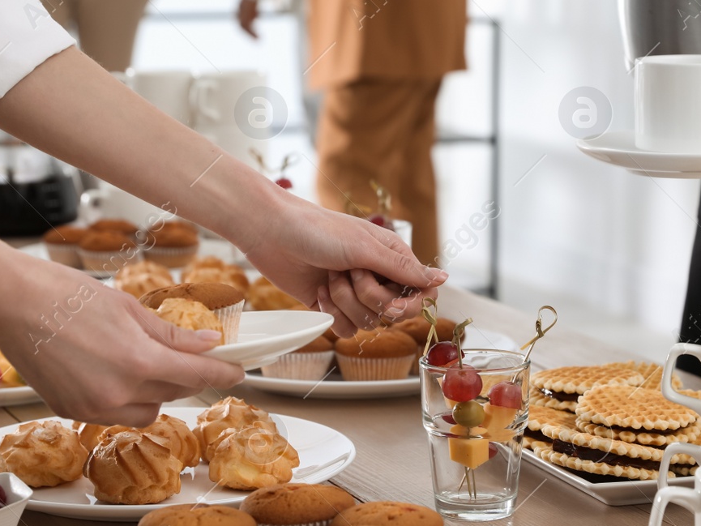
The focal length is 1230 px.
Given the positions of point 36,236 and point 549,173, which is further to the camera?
point 549,173

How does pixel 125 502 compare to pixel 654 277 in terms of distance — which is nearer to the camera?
pixel 125 502

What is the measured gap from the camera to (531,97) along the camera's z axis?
5373mm

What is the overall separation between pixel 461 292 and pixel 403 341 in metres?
0.55

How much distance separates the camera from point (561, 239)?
5.23m

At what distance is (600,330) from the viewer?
4.57 meters

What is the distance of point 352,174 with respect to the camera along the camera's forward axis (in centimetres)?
378

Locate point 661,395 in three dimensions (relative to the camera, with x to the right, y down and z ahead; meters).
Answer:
(0.28, 0.12, 1.11)

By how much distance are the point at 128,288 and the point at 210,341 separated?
2.84 feet

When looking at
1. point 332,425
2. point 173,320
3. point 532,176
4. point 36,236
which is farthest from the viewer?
point 532,176

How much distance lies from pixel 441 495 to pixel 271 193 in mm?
326

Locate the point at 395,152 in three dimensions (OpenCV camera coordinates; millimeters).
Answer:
(141, -340, 3803)

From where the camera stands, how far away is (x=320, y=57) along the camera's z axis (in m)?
3.74

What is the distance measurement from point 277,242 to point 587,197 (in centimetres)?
397

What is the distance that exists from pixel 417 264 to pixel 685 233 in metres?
3.36

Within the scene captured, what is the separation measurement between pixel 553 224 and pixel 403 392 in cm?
396

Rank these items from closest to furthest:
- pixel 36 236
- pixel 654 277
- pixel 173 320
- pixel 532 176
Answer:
pixel 173 320 → pixel 36 236 → pixel 654 277 → pixel 532 176

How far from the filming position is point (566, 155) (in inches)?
201

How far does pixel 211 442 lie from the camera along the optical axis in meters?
1.12

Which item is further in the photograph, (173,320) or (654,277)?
(654,277)

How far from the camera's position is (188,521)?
850mm

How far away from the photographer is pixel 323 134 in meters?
3.84

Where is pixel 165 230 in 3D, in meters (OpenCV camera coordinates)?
(-0.30, -0.05, 2.04)
